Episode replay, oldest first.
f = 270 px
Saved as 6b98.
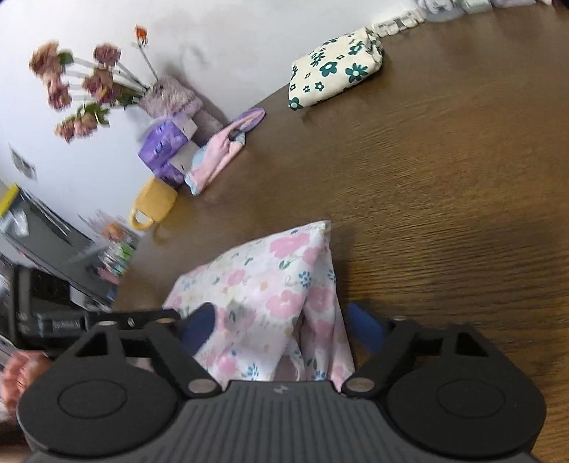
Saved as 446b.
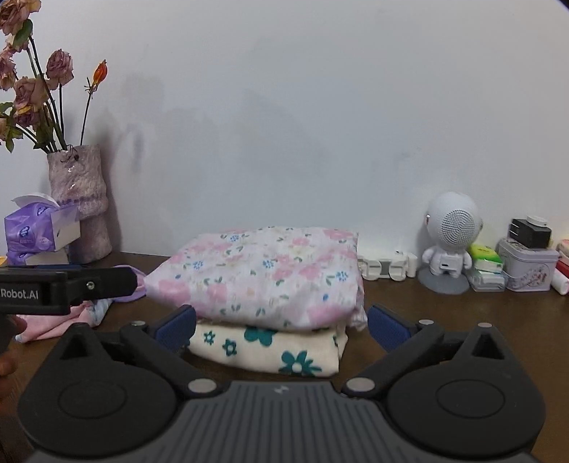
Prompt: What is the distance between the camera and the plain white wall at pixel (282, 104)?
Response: ~37.4 centimetres

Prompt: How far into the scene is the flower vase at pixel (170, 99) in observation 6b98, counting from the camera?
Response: ~60.3 centimetres

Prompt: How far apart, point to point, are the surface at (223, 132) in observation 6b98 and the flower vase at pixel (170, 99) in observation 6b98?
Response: ~24.1 centimetres

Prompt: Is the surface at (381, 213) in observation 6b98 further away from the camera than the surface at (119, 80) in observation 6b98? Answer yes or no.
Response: No

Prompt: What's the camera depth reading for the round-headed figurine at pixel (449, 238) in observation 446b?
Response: ~30.9 centimetres

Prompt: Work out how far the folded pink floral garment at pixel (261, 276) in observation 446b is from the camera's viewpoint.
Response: ~21.1 centimetres

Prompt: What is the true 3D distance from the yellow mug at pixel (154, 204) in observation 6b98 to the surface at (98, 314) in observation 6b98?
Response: ~46.5 centimetres

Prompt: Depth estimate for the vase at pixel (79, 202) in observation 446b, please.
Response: ~41.2 centimetres

